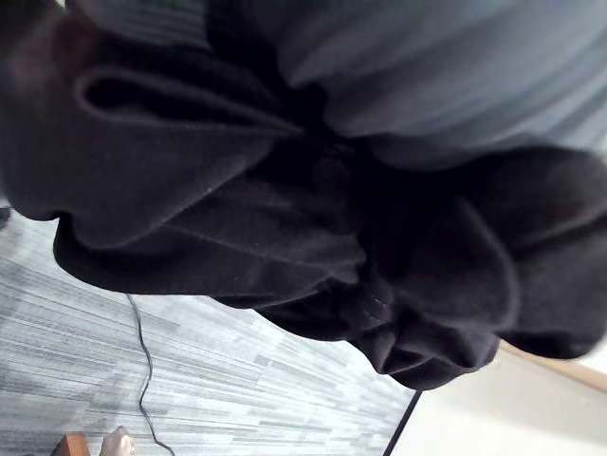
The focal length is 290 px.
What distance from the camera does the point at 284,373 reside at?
113.0 centimetres

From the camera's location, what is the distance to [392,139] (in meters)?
0.06

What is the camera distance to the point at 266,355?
1031 millimetres

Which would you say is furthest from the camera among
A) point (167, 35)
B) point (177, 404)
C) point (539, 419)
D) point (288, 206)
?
point (539, 419)

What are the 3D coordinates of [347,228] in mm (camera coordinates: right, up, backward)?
(11, 2, -81)

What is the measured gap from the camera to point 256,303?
114 mm

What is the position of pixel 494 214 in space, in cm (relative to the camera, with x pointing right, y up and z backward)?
(4.0, 0.5, -6.2)

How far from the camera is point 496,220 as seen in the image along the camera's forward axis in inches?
2.44

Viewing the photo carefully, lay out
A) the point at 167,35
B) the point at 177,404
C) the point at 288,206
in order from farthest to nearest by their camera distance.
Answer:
the point at 177,404
the point at 288,206
the point at 167,35

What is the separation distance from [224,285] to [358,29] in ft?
0.25

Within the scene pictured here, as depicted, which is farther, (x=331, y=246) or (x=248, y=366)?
(x=248, y=366)

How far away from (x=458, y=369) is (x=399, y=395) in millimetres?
2445

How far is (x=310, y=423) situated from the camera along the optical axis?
1371 millimetres

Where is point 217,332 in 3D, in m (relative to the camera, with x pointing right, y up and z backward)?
(-0.282, -0.295, -0.874)

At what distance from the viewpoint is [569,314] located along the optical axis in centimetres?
6.1

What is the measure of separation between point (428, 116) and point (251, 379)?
1124mm

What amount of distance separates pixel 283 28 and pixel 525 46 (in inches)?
1.59

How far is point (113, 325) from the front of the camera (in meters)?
0.66

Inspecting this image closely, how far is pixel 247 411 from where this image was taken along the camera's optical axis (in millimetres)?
1047

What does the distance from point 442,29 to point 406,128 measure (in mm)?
17

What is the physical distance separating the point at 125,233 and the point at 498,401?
3019mm

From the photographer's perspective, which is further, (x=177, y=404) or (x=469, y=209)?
(x=177, y=404)
